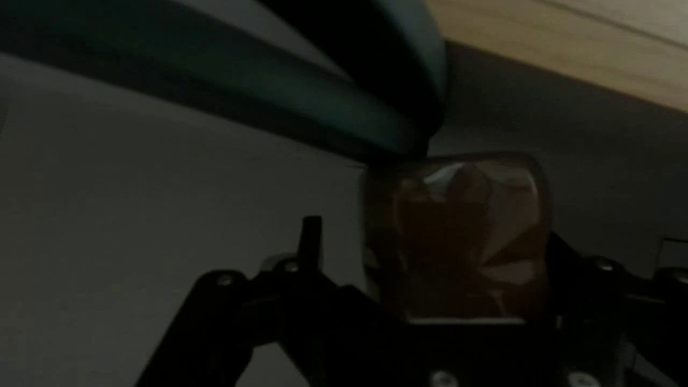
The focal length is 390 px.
measured distance the point at (524, 216) to the bottle @ (462, 242) (cm): 2.1
est. distance the point at (285, 208) to the point at (188, 262) (cm): 9.5
the bottle @ (462, 242) depth (cm): 12.8
distance between the point at (572, 28) and the point at (201, 63) (cm): 9.9
the point at (285, 208) or the point at (429, 217) in front: point at (429, 217)
the point at (201, 63)/the point at (572, 28) farther from lens: point at (572, 28)
